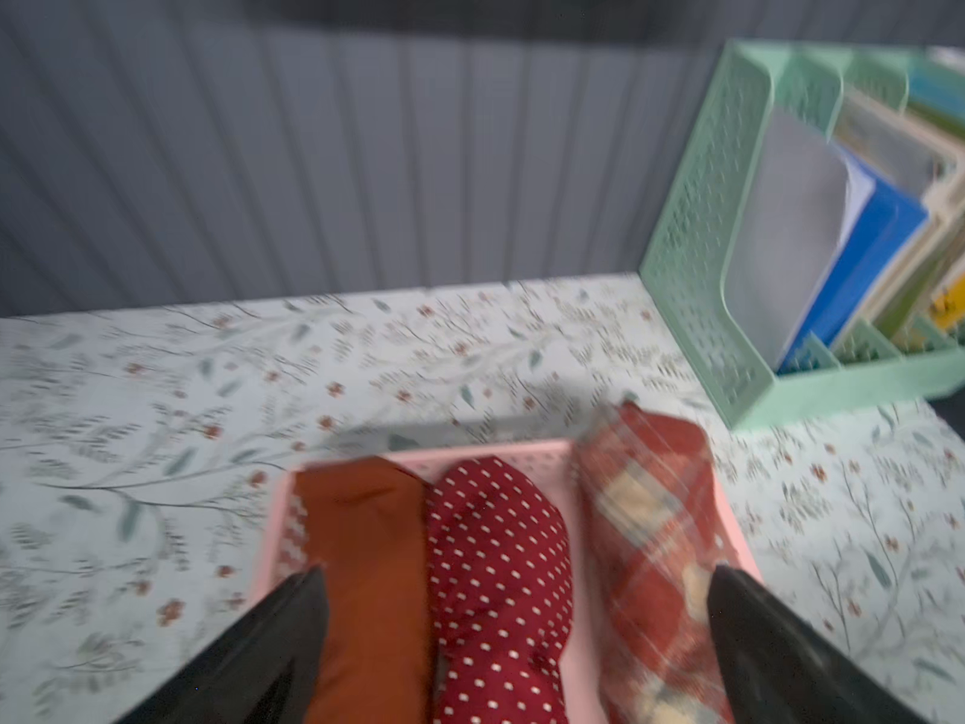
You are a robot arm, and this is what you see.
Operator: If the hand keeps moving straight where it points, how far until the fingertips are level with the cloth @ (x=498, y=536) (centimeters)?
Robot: about 15.1cm
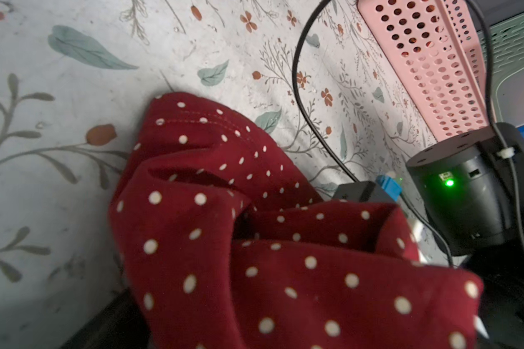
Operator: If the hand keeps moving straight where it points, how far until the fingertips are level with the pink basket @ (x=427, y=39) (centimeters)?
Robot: about 29.5cm
